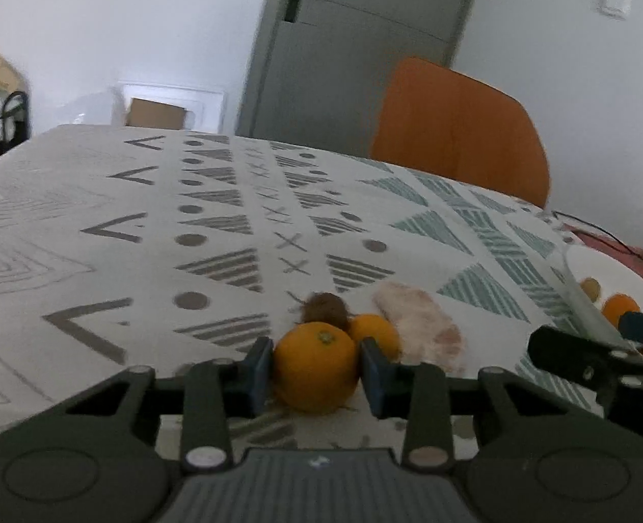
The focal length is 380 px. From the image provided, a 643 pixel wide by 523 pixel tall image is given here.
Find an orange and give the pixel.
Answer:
[314, 365]

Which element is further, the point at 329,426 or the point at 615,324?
the point at 615,324

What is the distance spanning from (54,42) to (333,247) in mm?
1687

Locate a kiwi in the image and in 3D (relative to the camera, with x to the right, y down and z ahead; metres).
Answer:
(325, 307), at (0.002, 0.023, 0.187)

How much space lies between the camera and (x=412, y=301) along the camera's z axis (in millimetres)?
220

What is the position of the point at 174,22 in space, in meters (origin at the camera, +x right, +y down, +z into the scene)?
(-0.593, -0.960, 1.221)

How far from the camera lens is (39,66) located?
1.13m

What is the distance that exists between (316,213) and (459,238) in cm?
14.1

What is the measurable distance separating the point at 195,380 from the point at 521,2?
164.5 centimetres

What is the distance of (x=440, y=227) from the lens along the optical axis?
0.34m

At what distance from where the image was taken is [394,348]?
184 mm

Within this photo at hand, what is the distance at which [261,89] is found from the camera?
57.71 inches

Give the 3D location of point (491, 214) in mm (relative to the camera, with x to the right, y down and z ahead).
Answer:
(205, -56, 421)

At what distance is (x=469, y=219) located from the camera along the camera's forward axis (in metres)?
0.38

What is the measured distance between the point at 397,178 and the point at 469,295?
20.9 centimetres

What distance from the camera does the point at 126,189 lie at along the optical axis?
259mm

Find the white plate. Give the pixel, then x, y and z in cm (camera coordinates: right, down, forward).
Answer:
(593, 267), at (29.0, 0.7, 32.8)

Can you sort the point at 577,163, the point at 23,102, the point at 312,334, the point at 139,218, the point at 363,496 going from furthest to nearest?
1. the point at 23,102
2. the point at 577,163
3. the point at 139,218
4. the point at 312,334
5. the point at 363,496

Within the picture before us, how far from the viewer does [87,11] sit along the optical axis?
1.08 meters

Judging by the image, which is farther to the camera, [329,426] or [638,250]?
[638,250]

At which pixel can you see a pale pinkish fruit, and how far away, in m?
[423,324], 0.204 m

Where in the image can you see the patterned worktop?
[67, 222]
